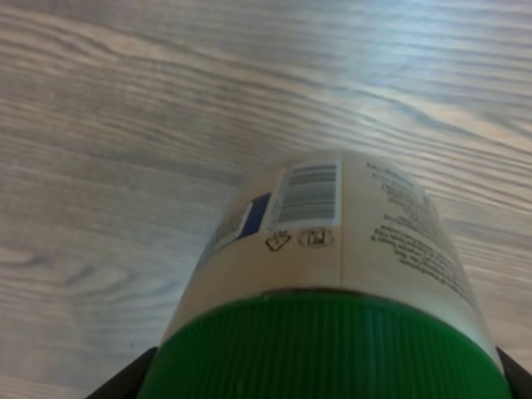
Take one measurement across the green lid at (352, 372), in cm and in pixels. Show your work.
True span ~ 5.7 cm
Opposite edges: (149, 372), (499, 372)
Span in the image = 499 - 149 = 350 px
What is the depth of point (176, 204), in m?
0.283
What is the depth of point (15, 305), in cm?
31.4
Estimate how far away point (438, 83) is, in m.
0.253
